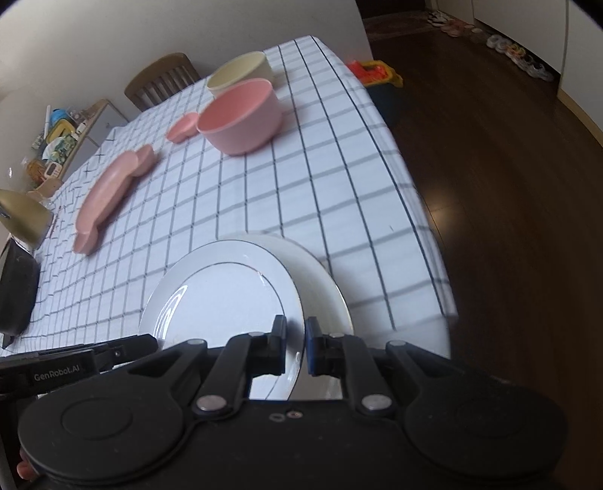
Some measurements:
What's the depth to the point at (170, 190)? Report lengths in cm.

Estimated at 38.7 centimetres.

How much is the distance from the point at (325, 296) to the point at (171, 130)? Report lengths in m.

Around 0.453 metres.

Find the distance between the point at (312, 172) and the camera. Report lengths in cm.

29.1 centimetres.

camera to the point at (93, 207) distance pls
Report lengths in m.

That's 0.478 metres.

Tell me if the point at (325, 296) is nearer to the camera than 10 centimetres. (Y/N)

N

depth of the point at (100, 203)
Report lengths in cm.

The camera is 48.4 centimetres from the point at (100, 203).

